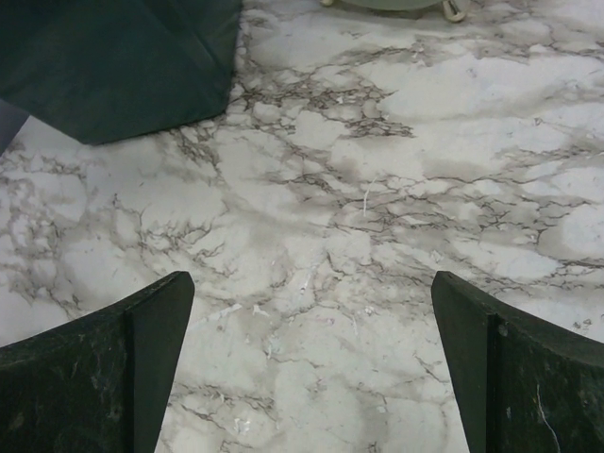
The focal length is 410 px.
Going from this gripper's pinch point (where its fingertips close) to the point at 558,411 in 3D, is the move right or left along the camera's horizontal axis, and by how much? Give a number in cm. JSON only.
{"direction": "right", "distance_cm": 4.1}

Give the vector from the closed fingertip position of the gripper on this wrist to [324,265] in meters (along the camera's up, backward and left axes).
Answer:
(-0.015, -0.206, -0.017)

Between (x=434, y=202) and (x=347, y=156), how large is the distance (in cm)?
9.6

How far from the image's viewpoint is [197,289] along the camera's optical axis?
15.48 inches

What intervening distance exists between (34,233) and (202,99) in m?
0.270

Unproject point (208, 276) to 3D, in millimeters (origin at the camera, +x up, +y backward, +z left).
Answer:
(-48, -395, 88)

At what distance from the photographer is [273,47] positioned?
48.4 centimetres

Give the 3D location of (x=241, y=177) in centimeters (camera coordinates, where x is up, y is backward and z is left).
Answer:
(5.0, -42.7, 6.2)

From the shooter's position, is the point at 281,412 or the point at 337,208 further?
the point at 337,208

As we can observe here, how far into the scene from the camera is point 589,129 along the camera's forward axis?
1.030ft

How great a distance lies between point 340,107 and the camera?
41.4 cm

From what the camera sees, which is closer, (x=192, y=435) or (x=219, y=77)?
(x=192, y=435)

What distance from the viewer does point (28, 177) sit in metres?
0.558

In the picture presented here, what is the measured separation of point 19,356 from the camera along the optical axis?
0.078 meters

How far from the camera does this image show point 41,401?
2.89 inches

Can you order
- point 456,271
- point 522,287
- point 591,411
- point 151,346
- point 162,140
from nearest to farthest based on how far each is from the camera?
point 591,411, point 151,346, point 522,287, point 456,271, point 162,140

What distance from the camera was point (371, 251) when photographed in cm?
34.4

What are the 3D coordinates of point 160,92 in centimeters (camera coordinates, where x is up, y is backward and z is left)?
(13.7, -42.8, 14.4)

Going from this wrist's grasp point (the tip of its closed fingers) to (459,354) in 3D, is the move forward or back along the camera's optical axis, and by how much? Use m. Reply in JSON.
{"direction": "back", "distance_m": 0.029}

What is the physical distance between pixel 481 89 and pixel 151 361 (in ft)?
1.184

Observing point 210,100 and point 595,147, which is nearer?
point 595,147

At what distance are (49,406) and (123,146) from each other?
1.600 feet

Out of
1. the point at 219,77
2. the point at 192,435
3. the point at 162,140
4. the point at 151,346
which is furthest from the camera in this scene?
the point at 162,140

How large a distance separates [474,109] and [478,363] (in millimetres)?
311

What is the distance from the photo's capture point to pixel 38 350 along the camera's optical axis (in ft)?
0.269

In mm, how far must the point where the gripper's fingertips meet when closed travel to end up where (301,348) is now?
202

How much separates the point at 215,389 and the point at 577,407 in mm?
327
